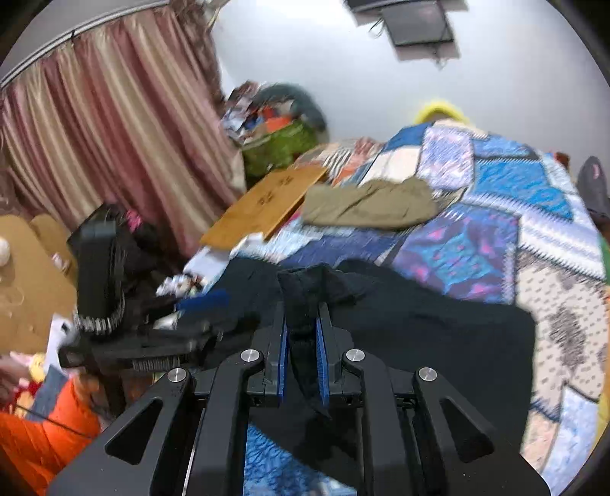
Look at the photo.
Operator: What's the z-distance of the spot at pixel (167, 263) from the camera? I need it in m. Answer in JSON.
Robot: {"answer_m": 1.49}
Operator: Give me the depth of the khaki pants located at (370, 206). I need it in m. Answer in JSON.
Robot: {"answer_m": 0.51}
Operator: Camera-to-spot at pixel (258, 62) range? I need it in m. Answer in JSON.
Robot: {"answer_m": 1.51}
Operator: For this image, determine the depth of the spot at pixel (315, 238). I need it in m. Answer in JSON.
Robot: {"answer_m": 0.52}
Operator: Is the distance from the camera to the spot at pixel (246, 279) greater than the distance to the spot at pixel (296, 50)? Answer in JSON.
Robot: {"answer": false}
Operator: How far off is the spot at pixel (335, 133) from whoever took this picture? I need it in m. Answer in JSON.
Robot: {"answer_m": 1.69}
